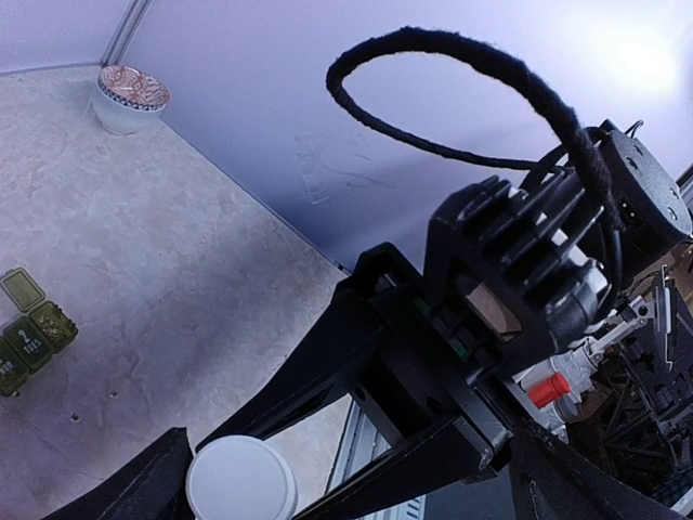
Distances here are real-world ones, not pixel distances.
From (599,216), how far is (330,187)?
2.050 feet

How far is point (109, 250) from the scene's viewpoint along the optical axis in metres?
0.350

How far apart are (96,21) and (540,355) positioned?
819mm

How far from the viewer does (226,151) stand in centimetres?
68.1

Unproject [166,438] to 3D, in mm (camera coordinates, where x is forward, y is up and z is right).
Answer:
(84, -46, -47)

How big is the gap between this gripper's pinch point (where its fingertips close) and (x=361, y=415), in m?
0.364

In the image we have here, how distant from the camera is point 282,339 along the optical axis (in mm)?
438

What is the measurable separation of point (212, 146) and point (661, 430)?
3.706 m

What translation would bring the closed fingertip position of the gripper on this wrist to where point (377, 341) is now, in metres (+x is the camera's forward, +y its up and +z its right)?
(0.037, 0.022, 0.009)

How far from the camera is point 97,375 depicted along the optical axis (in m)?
0.260

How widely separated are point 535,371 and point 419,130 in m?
0.580

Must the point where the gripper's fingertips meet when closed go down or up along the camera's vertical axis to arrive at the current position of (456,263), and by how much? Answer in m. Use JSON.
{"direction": "up", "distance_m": 0.050}

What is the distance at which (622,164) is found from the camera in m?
0.118

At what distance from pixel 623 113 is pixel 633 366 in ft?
13.503

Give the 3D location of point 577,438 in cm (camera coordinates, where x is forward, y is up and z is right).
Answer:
(236.9, -137.2, 177.8)

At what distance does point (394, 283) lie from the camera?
14.7cm

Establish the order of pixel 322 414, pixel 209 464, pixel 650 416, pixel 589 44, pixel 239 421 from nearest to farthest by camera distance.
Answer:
pixel 209 464, pixel 239 421, pixel 322 414, pixel 589 44, pixel 650 416

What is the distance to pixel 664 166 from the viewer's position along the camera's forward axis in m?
0.517

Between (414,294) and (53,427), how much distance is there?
273 millimetres

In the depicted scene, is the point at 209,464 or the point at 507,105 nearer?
the point at 209,464

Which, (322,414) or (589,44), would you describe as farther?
(589,44)

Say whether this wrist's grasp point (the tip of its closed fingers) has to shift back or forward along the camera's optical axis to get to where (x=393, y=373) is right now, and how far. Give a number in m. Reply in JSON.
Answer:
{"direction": "forward", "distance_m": 0.041}

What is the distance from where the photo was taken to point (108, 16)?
0.528 metres

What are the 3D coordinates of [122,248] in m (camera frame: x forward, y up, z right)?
(0.365, 0.013, -0.243)

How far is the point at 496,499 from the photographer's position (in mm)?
457

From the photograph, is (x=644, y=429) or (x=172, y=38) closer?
(x=172, y=38)

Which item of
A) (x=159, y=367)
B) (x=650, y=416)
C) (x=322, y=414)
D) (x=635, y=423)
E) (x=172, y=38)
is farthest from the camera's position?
(x=635, y=423)
